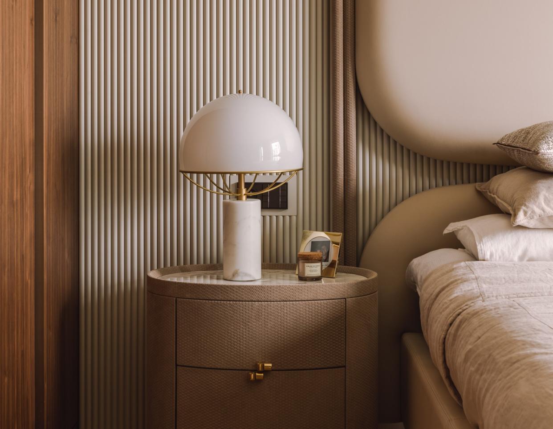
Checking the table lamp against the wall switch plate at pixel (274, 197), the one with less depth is the table lamp.
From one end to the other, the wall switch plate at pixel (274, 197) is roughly 0.6 feet.
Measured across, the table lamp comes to 0.8 feet.
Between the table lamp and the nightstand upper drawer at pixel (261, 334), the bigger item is the table lamp.
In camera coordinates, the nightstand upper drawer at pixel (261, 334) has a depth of 5.3 feet.
